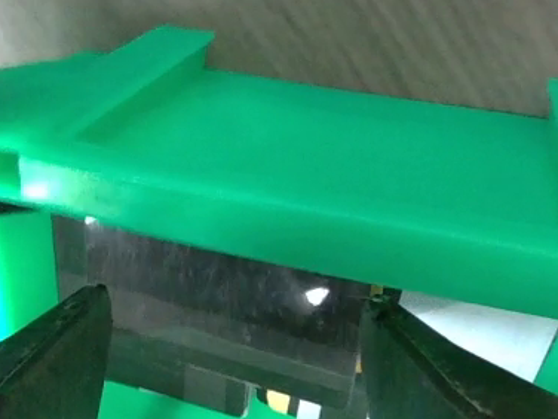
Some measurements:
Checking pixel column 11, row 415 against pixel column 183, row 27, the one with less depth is pixel column 11, row 415.
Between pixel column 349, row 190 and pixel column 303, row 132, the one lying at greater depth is pixel column 303, row 132.
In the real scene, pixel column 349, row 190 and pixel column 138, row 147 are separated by 37mm, point to point.
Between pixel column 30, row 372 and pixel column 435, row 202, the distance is 67mm.
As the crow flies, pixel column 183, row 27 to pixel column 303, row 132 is 54mm.
